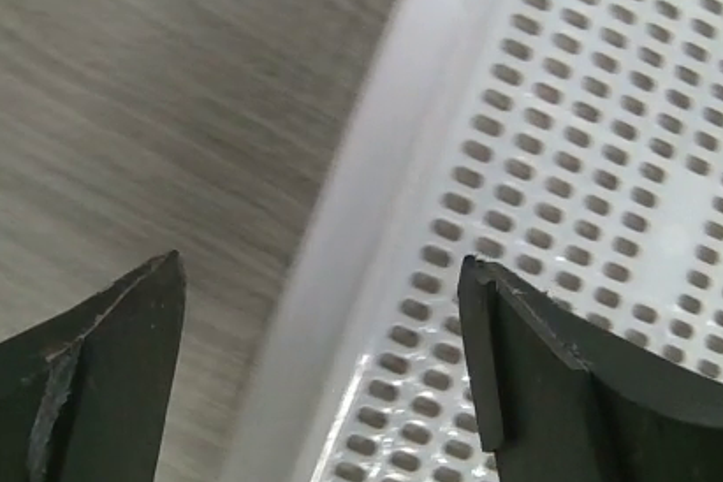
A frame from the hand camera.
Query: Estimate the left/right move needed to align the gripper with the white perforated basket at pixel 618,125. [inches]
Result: 4.0 right
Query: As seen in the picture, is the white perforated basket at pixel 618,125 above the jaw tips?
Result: yes
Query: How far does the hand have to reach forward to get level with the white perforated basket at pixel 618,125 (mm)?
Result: 93
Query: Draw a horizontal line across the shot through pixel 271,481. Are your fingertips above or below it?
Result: above
